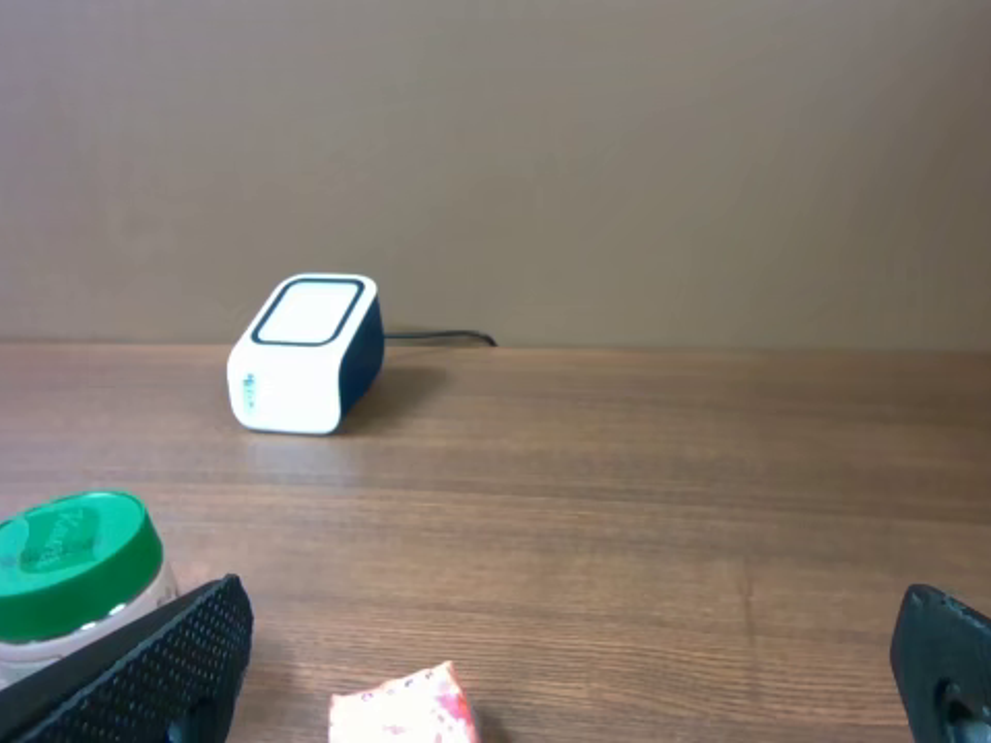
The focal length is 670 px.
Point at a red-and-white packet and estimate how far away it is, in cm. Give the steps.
Location: (416, 711)
Edges: (331, 702), (467, 702)
Span in the image = 467 - 331 = 136 px
Actual span ≈ 5.3 cm
Depth = focal length * actual span / span in the image = 670 * 5.3 / 136 = 26.1 cm
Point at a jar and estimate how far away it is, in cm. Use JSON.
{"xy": [62, 576], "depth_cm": 25.1}
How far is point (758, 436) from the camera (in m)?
0.49
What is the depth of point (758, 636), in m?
0.32
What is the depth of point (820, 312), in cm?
60.0
